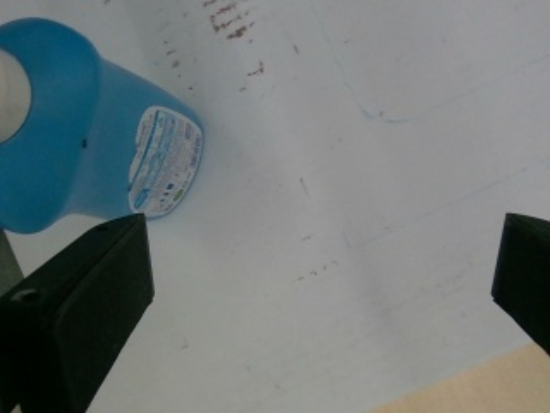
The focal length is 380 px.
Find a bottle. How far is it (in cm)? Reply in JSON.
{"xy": [67, 138], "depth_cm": 14.2}
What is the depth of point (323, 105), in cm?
29.0
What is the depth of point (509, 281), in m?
0.09
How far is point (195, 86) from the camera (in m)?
0.29
